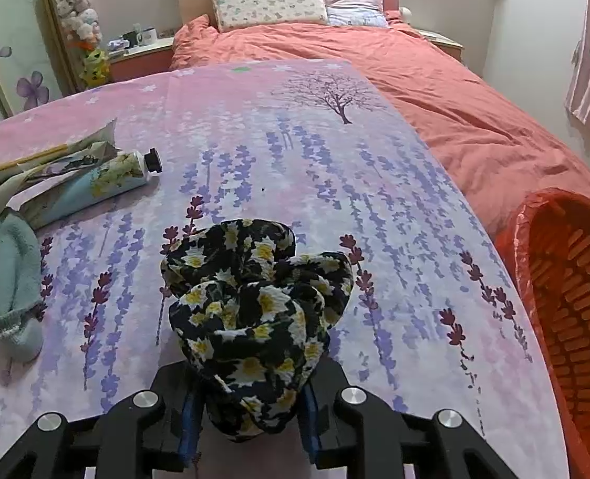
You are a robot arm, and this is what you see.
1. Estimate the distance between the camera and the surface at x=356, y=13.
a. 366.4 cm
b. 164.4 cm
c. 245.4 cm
b
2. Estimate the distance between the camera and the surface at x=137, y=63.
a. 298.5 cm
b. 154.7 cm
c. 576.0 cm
b
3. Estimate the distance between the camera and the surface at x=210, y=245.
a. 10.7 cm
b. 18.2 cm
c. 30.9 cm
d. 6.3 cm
a
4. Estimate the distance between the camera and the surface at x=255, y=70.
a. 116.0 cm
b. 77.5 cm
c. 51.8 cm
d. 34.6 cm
d
